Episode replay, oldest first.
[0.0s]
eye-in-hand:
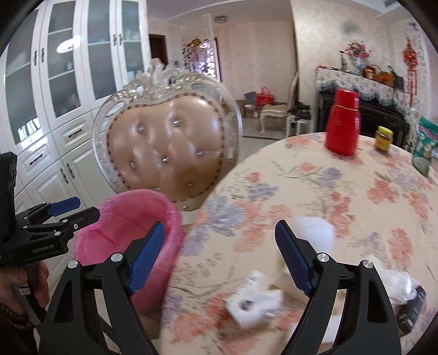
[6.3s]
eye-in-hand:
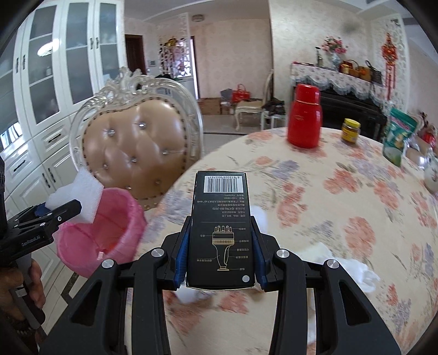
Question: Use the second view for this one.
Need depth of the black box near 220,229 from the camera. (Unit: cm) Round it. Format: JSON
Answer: {"answer_cm": 10}

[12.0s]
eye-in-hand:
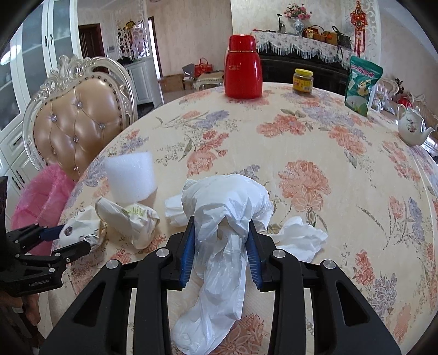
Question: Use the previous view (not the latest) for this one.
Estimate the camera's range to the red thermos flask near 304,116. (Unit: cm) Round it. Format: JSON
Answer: {"answer_cm": 52}

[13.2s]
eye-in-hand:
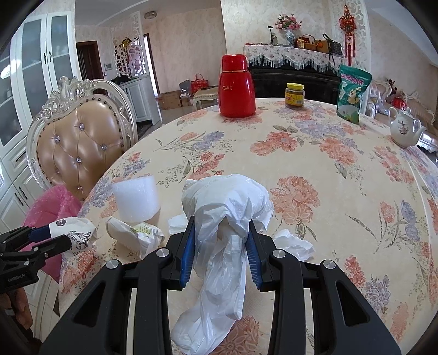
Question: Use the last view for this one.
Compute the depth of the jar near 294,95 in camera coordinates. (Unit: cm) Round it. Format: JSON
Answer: {"answer_cm": 59}

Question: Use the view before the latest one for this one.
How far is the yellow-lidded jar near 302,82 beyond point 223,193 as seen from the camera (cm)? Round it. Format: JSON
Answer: {"answer_cm": 43}

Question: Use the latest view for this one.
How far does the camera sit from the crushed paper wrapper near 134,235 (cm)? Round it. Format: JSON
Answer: {"answer_cm": 18}

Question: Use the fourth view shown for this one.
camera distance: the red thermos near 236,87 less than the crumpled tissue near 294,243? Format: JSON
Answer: {"answer": false}

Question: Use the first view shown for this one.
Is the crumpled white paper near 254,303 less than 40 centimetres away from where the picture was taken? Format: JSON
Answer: {"answer": true}

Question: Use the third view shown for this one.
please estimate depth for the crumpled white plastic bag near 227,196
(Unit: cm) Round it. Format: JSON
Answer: {"answer_cm": 10}

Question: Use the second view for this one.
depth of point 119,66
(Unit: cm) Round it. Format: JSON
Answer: {"answer_cm": 121}

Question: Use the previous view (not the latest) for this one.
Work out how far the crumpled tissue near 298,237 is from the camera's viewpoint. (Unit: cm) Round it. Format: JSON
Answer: {"answer_cm": 14}

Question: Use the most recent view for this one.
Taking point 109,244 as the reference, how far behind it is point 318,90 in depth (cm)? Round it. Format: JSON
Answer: {"answer_cm": 158}

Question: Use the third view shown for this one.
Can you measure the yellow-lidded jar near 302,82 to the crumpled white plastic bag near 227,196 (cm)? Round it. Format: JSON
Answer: {"answer_cm": 68}

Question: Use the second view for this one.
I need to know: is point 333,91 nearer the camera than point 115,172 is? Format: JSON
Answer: {"answer": false}

